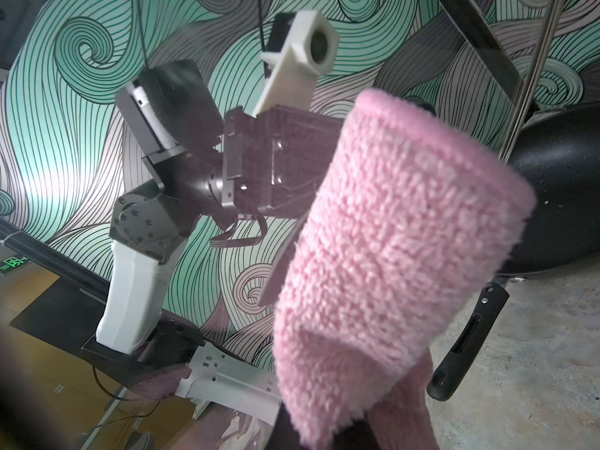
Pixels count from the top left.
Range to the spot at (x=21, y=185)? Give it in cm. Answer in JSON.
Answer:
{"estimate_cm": 62.9}
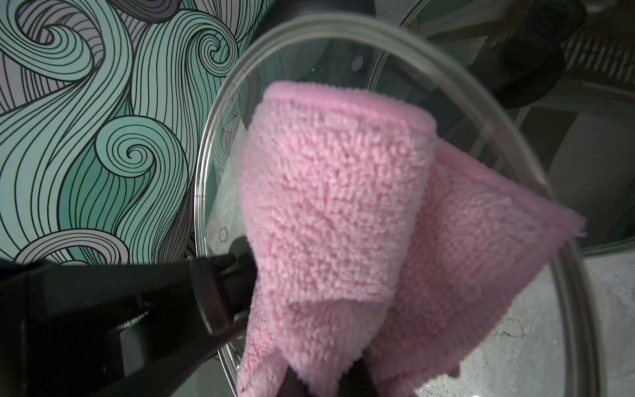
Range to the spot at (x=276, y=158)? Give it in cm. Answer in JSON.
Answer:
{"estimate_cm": 6.4}
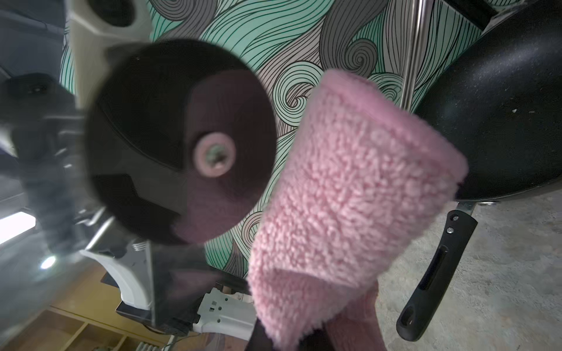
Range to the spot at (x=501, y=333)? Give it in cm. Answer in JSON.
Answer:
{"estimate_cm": 24.9}
